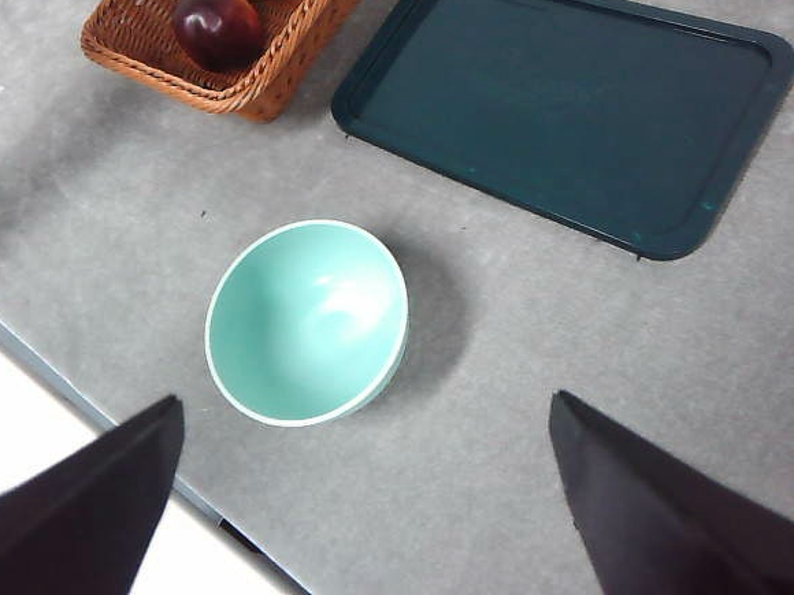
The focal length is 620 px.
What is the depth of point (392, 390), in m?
0.367
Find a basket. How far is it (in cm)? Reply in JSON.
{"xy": [123, 41], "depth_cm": 50.8}
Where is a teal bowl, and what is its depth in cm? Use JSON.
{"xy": [308, 323], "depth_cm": 39.6}
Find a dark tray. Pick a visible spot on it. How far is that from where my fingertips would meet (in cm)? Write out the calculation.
Where the fingertips would meet: pixel (371, 413), depth ≈ 12.3 cm
Dark tray: pixel (561, 103), depth ≈ 40.4 cm
Forward = object depth - fingertip depth = 40.4 - 12.3 = 28.1 cm
Right of the fingertips ≈ 12.6 cm
Down from the fingertips ≈ -13.6 cm
Total distance = √(forward² + right² + down²) = √(28.1² + 12.6² + (-13.6)²) = 33.7 cm
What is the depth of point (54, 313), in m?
0.465
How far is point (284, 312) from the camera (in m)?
0.396
